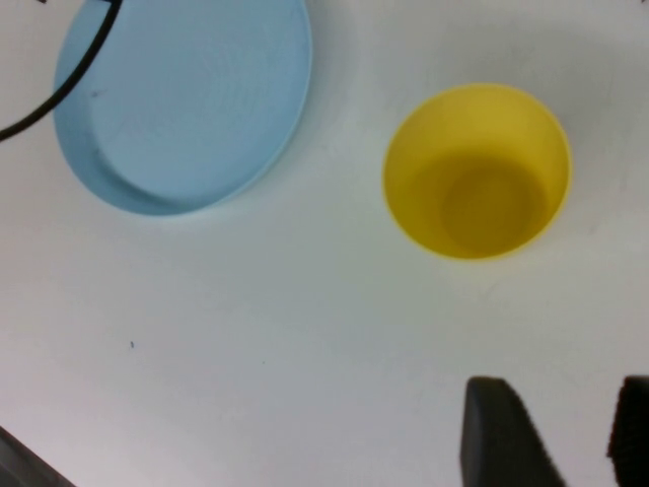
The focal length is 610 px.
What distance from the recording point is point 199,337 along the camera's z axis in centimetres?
39.2

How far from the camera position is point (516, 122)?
312 mm

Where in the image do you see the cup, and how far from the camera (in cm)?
(477, 166), 34.8 cm

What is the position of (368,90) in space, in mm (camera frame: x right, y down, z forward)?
(33, -100, 382)

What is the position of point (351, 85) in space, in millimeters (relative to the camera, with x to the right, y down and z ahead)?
(22, -104, 386)

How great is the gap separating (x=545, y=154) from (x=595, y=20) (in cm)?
9.7

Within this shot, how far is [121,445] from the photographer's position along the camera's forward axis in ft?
1.301

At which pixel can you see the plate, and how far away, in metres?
(182, 95), 0.419 metres

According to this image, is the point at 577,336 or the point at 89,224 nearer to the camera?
the point at 577,336

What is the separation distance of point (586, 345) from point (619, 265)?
0.150 feet

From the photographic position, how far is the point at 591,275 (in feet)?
1.082

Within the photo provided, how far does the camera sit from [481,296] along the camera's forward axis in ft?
1.132

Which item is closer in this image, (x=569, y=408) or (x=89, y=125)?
(x=569, y=408)

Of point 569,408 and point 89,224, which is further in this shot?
point 89,224

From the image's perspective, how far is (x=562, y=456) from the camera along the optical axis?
0.321 meters

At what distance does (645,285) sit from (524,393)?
0.084m

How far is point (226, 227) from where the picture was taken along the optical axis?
397 millimetres

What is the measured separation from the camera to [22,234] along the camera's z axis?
0.447m

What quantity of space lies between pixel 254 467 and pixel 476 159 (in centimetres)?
22.2
